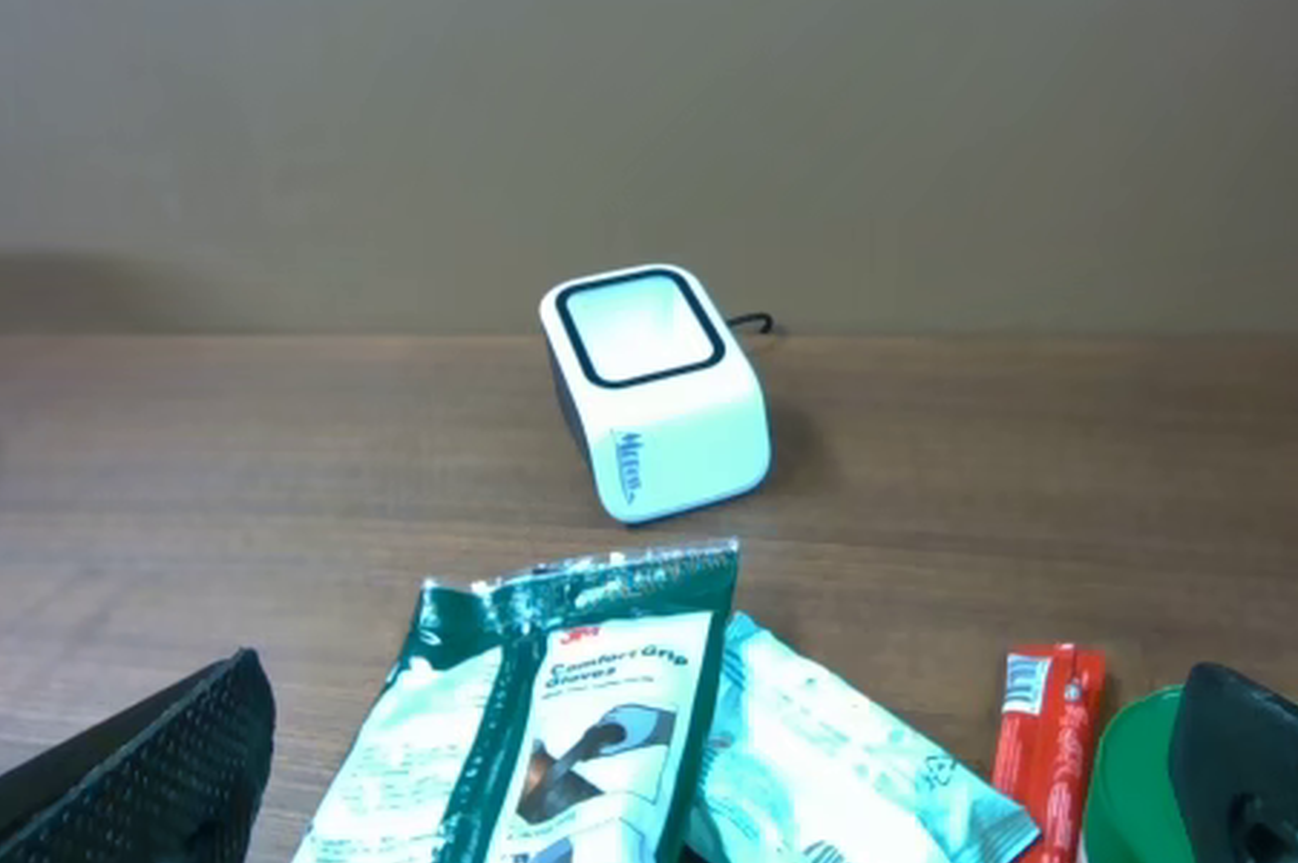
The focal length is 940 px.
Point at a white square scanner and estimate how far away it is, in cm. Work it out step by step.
Position in the image: (651, 366)
Endpoints: (566, 411), (750, 365)
Size in pixels = sqrt((750 - 566)^2 + (411 - 365)^2) = 190 px
Physical size ≈ 9.2 cm
Distance = focal length * physical size / size in pixels = 940 * 9.2 / 190 = 45.5 cm
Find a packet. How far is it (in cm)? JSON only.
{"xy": [516, 781], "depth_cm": 28.5}
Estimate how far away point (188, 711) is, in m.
0.08
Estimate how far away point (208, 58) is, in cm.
63.3
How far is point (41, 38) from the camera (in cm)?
64.8
